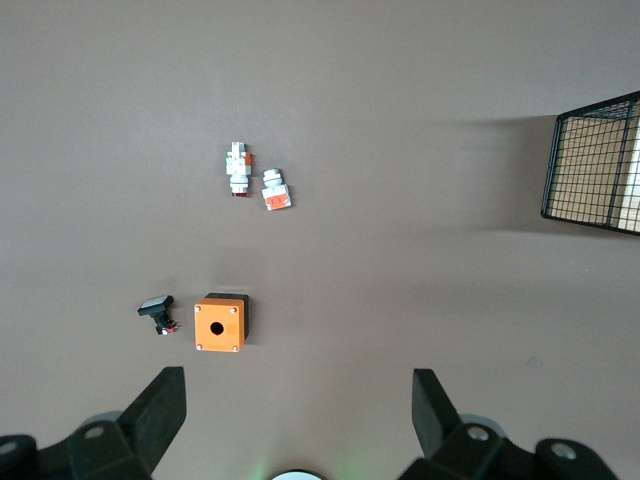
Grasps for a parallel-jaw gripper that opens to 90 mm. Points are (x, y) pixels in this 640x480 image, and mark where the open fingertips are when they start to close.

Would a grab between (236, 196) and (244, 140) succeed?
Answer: Yes

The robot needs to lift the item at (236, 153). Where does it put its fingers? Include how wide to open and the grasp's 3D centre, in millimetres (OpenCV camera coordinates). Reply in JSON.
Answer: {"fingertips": [[225, 168], [258, 169]], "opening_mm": 53, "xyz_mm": [-130, -121, 620]}

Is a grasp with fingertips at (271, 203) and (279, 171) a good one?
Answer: No

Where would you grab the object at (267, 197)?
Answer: [[259, 194], [293, 183]]

